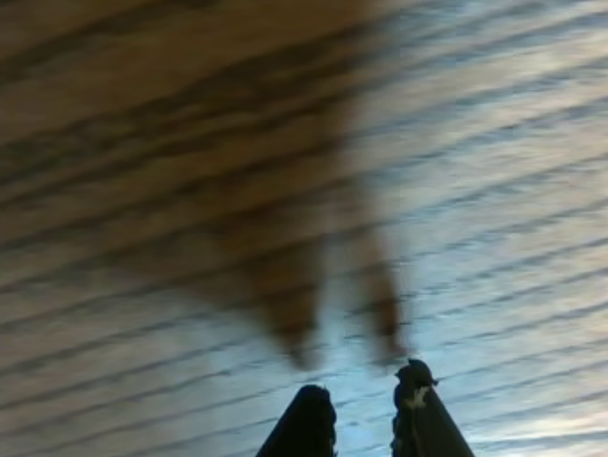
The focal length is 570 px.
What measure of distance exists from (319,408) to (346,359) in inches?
0.78

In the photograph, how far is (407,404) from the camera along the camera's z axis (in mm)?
82

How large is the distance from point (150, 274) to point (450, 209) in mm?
48

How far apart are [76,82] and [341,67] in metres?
0.04

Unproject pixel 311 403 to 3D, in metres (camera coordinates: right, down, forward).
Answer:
(0.001, 0.025, 0.084)

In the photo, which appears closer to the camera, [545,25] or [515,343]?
[545,25]

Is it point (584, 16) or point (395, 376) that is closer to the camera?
point (584, 16)

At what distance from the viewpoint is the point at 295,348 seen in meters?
0.10

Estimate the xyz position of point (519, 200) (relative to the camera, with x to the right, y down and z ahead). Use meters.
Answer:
(0.034, -0.004, 0.089)

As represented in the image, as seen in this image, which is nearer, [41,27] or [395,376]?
[41,27]

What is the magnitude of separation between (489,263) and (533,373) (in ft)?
0.09

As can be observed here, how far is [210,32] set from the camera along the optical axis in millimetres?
75

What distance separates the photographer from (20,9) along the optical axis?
0.241 ft

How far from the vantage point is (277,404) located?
0.11m

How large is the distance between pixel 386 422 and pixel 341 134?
2.33 inches

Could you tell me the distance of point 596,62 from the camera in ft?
0.26

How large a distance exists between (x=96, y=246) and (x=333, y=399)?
0.165ft

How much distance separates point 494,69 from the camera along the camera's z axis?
7.9 cm

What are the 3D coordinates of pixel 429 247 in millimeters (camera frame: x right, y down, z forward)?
(20, 3, 92)

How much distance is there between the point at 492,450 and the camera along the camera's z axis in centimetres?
11.6

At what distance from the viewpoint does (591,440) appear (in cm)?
11.6
